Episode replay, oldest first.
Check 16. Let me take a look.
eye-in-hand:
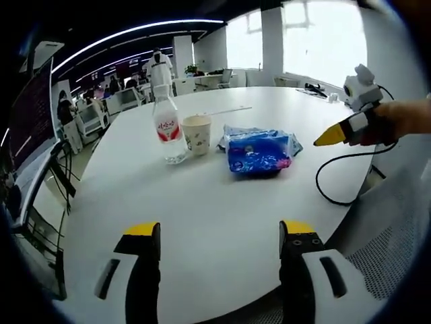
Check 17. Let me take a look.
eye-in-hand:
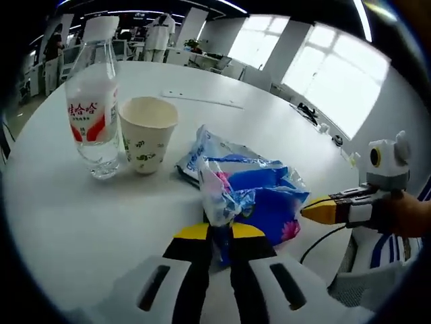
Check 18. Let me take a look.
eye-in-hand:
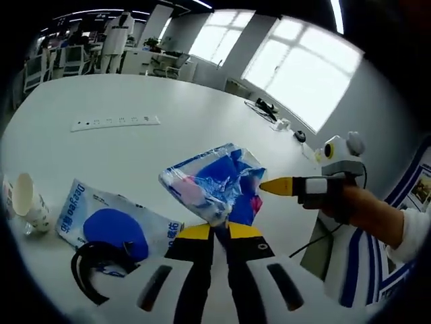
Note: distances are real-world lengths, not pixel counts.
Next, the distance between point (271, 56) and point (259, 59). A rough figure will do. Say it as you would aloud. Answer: twenty-five centimetres
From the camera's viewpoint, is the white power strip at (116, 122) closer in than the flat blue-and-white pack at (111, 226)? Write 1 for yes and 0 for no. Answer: 0
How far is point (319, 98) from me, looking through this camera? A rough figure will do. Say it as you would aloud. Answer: one hundred sixty-eight centimetres
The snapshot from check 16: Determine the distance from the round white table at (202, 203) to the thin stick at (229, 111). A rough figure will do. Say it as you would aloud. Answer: forty-eight centimetres
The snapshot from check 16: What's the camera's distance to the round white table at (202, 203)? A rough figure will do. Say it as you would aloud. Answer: twenty-three centimetres
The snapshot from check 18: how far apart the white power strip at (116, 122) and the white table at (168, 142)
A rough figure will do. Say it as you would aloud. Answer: eighteen centimetres
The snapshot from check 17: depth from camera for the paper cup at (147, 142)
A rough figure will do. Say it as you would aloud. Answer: thirteen centimetres
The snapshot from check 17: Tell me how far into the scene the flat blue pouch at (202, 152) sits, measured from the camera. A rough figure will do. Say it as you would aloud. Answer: twenty-two centimetres
